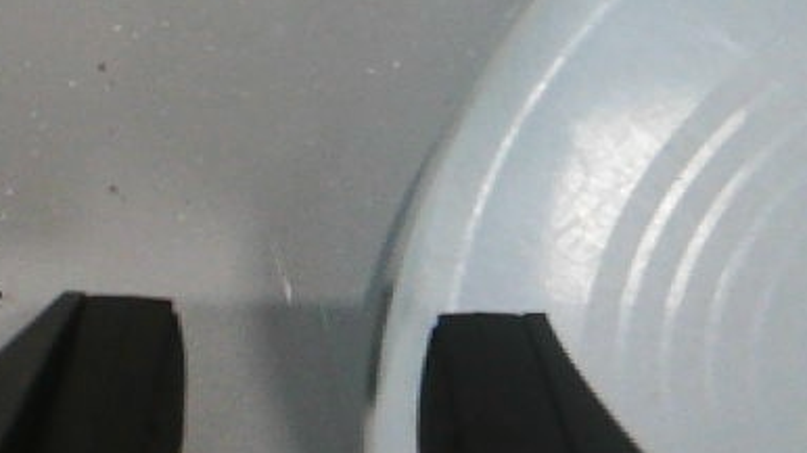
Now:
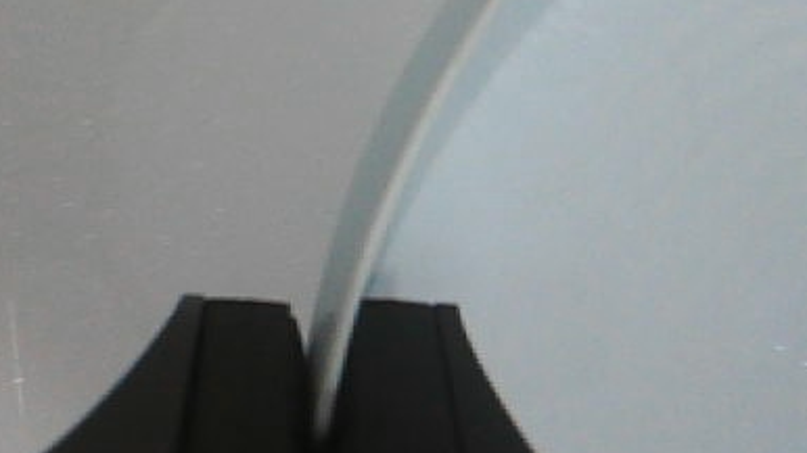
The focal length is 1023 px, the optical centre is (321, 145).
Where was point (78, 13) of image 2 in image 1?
out of view
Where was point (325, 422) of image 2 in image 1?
on the gripper
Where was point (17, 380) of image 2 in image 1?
out of view
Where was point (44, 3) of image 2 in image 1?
out of view
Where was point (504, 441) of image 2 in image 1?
on the gripper
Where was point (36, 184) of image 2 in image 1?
out of view
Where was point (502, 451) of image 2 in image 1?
on the gripper
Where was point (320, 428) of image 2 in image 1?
on the gripper
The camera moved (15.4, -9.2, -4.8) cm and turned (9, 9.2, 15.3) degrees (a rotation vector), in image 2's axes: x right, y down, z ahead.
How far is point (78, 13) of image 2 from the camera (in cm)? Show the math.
Match in image 1: out of view, so can't triangulate
Depth ≈ 21.6 cm
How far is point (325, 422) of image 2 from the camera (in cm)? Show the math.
Match in image 1: it moves with the camera, so can't triangulate
Depth ≈ 9.8 cm
